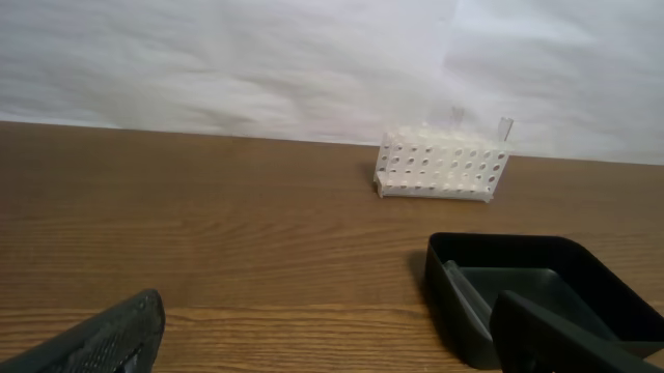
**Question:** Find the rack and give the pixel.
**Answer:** <441, 165>

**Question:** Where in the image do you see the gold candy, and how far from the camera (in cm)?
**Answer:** Gold candy not visible.

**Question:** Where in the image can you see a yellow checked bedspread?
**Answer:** No yellow checked bedspread visible.

